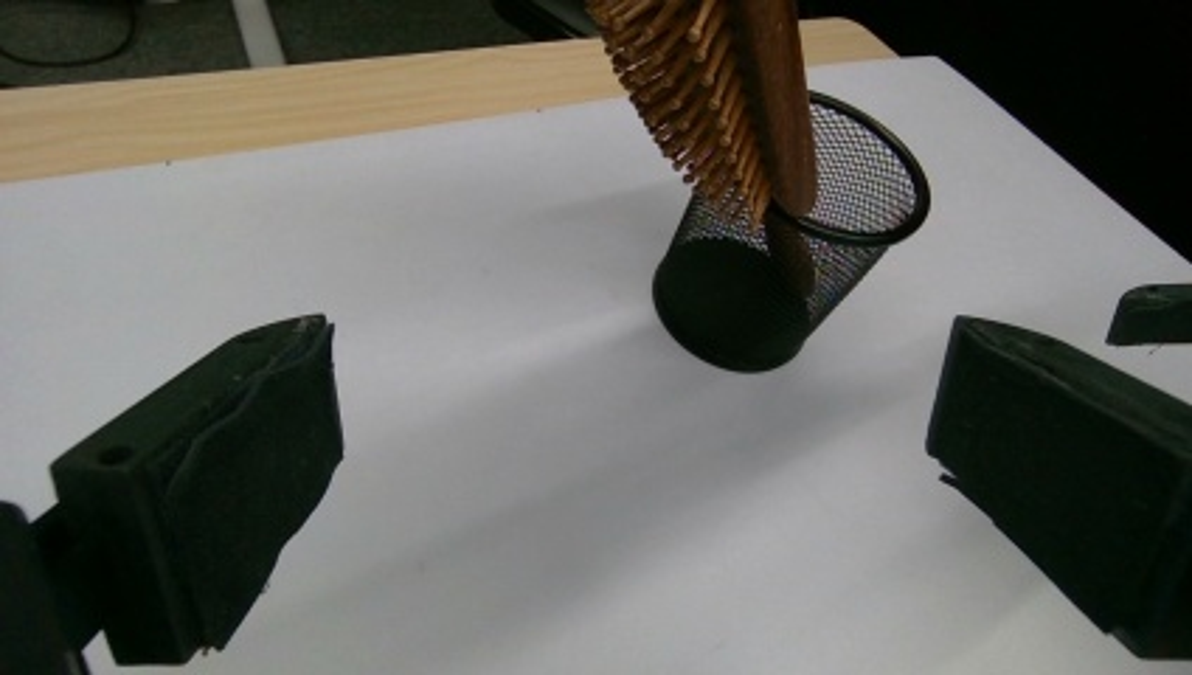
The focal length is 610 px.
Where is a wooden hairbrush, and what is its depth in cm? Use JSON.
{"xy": [707, 54], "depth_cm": 13.8}
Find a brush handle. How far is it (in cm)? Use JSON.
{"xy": [782, 46], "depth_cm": 13.7}
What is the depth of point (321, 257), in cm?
28.1
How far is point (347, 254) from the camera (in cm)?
28.5
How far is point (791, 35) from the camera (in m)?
0.138
